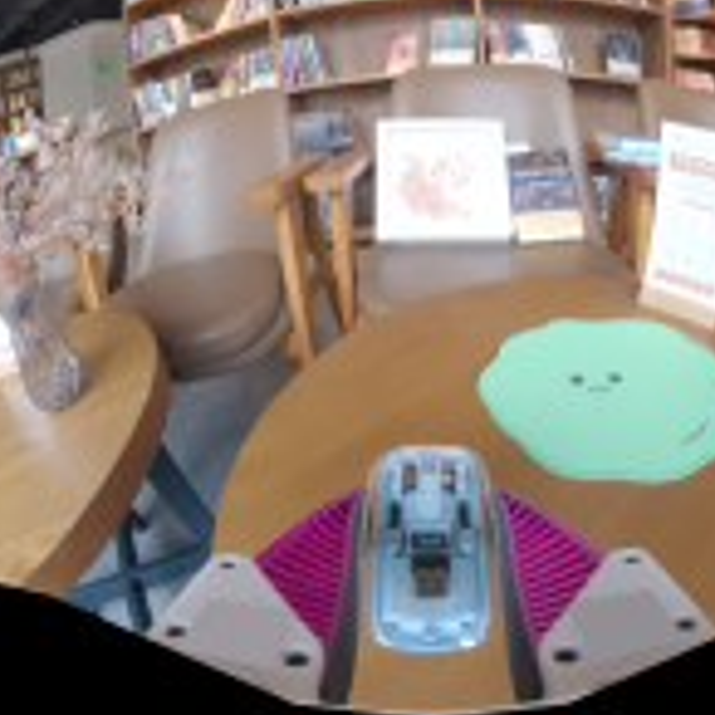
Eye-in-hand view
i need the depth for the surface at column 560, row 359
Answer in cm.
36.7
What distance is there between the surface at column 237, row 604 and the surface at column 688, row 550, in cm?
26.6
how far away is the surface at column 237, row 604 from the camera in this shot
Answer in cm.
8.7
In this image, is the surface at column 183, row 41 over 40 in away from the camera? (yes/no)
Yes
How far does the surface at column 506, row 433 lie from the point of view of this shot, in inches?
12.3
